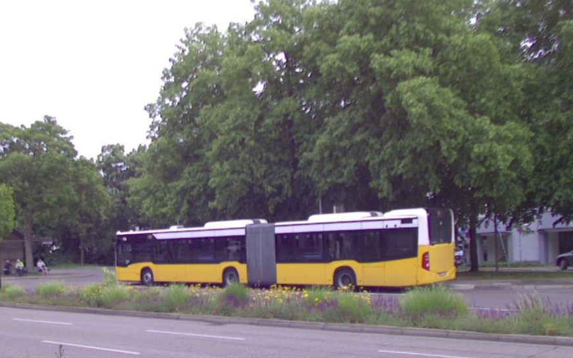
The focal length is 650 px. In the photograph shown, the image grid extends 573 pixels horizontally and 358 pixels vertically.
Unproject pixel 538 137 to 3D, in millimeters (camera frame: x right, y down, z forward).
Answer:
(10049, -1516, 28710)

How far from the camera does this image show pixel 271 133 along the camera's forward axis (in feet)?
105

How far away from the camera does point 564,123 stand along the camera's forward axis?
28166 mm

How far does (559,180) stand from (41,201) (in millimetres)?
38303

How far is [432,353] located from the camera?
1135 centimetres

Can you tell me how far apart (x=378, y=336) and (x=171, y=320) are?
22.6 feet

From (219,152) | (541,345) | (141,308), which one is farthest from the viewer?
(219,152)

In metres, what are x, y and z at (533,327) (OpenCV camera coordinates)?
(4.81, 2.88, 13.50)

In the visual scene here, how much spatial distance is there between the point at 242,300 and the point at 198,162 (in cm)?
2270

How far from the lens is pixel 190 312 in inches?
736

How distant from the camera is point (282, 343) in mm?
12466

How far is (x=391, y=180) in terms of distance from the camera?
29358 millimetres

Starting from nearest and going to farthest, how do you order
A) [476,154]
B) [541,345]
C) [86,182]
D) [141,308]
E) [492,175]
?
[541,345] < [141,308] < [476,154] < [492,175] < [86,182]

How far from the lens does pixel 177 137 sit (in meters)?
38.2

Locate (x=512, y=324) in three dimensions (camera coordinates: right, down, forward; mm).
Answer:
(4419, 2825, 13497)

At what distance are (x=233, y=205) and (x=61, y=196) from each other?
65.0 feet

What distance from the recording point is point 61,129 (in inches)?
2082

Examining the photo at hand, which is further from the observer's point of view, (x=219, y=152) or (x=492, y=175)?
(x=219, y=152)

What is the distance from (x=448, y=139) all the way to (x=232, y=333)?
1415 centimetres

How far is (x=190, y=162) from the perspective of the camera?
129ft

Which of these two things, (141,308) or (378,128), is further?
(378,128)

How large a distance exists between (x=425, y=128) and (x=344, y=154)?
3690 mm
